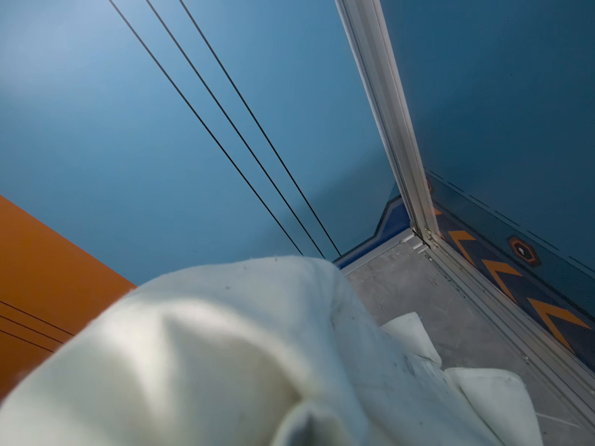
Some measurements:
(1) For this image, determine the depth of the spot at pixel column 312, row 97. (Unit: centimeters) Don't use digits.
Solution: Forty-one centimetres
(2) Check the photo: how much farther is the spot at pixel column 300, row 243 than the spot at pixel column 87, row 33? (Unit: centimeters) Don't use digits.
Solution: Twenty-seven centimetres
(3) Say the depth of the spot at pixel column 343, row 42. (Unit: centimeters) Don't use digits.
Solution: Thirty-eight centimetres
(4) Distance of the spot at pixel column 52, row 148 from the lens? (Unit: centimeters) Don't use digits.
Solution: Thirty-six centimetres
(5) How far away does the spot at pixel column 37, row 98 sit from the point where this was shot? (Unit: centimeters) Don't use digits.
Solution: Thirty-two centimetres
